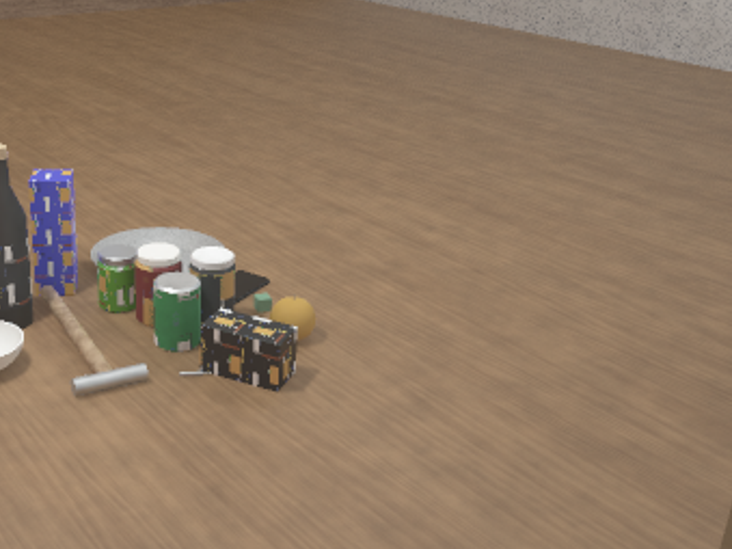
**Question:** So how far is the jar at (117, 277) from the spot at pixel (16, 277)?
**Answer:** around 0.17 meters

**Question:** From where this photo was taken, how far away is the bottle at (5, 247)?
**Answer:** around 1.41 meters

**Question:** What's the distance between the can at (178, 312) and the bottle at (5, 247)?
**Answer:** around 0.29 meters

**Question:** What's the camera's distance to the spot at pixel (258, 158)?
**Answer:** around 2.42 meters

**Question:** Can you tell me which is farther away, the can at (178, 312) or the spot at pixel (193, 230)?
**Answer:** the spot at pixel (193, 230)

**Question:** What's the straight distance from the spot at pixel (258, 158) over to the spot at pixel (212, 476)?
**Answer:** around 1.36 meters

